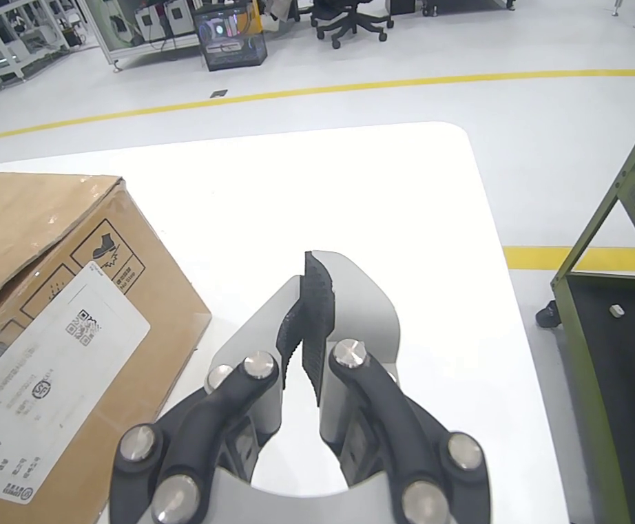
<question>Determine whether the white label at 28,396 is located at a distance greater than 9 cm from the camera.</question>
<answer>yes</answer>
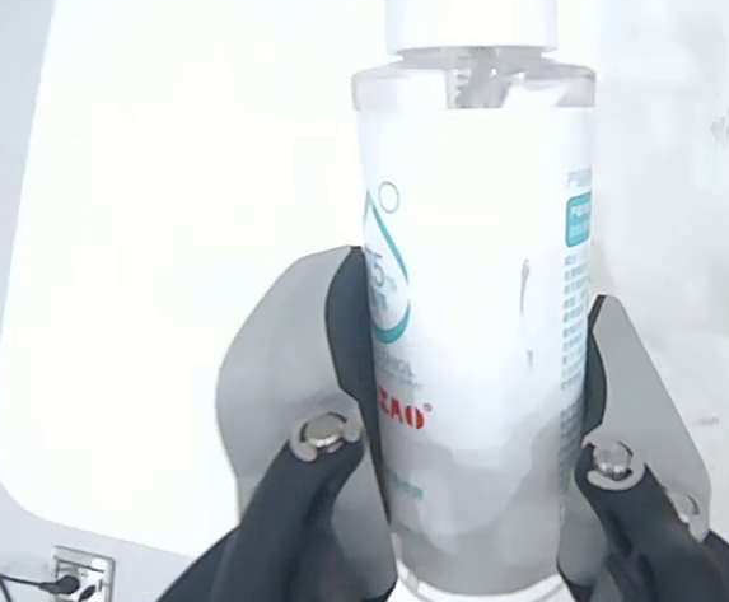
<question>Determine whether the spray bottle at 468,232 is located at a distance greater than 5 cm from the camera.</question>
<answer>yes</answer>
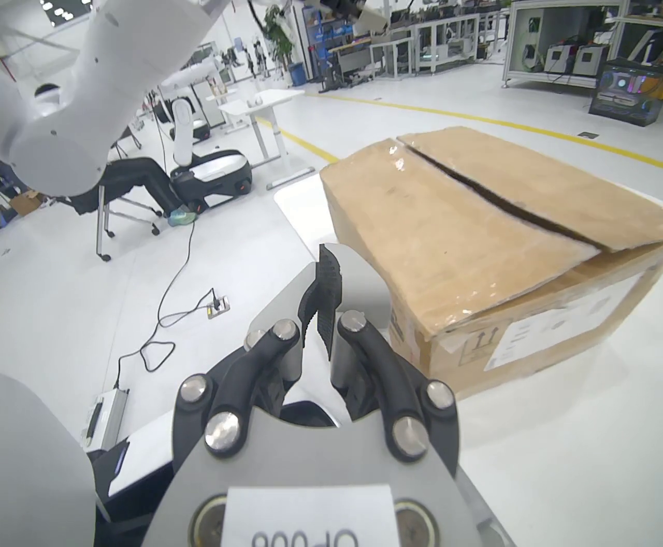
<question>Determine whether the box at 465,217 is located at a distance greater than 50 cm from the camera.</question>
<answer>no</answer>
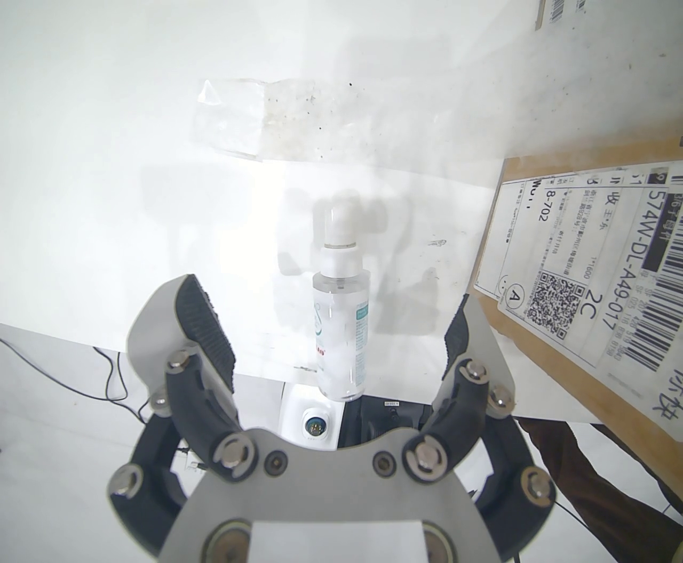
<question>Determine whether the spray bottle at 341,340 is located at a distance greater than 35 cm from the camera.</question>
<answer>no</answer>
